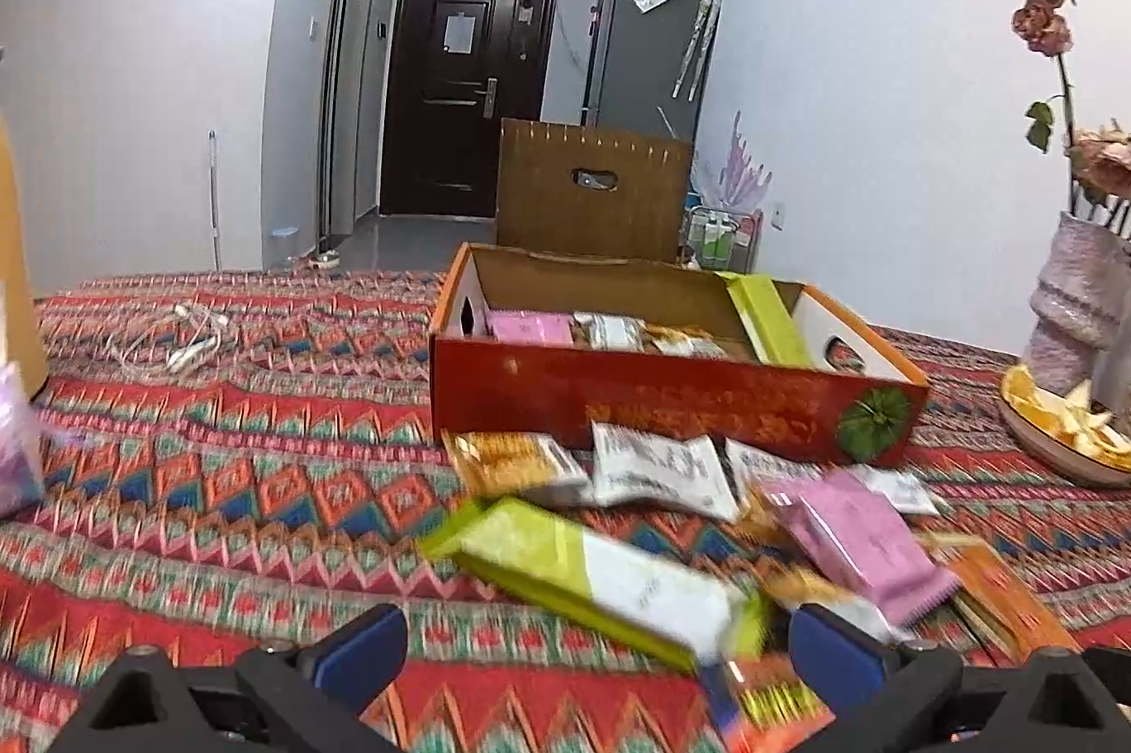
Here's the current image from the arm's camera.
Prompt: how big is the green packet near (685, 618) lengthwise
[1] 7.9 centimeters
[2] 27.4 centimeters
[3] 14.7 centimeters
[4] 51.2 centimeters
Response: [3] 14.7 centimeters

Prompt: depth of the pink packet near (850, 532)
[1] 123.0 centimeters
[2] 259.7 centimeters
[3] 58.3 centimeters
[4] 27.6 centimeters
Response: [4] 27.6 centimeters

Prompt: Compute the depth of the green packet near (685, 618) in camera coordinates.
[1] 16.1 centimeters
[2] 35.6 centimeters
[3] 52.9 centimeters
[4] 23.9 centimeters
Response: [4] 23.9 centimeters

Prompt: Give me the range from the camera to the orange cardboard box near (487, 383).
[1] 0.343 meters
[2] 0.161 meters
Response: [1] 0.343 meters

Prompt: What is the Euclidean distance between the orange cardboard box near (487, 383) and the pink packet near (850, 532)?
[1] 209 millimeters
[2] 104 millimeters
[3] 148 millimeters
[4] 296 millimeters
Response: [1] 209 millimeters

